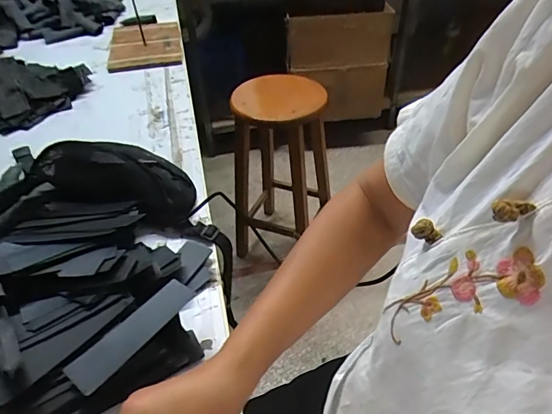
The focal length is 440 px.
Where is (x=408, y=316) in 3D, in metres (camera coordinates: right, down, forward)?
(0.076, 0.063, 0.247)

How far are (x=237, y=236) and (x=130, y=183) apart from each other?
965 millimetres

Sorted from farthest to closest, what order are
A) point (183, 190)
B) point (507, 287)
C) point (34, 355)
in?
point (183, 190) > point (34, 355) > point (507, 287)

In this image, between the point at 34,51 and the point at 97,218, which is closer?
the point at 97,218

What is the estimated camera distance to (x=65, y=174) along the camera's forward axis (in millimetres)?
708

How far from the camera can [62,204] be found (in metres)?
0.694

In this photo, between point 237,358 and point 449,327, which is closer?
point 449,327

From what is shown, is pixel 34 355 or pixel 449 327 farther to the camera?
pixel 34 355

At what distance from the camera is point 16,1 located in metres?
1.128

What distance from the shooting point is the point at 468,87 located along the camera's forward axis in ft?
0.905

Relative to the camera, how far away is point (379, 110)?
207.5cm

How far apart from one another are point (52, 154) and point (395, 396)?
25.51 inches

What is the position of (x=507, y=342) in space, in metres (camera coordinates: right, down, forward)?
(0.112, 0.066, 0.207)

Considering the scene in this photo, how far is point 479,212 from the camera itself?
0.236 meters

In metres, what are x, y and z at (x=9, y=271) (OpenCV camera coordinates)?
(-0.309, 0.075, 0.521)

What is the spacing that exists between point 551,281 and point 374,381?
13.2 centimetres

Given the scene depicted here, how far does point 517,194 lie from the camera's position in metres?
0.222

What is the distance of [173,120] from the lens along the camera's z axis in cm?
91.2

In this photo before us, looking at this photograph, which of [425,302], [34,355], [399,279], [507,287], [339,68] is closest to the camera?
[507,287]

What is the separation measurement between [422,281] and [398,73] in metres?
2.026

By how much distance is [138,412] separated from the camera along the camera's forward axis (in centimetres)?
30.6

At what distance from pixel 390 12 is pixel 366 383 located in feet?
5.922
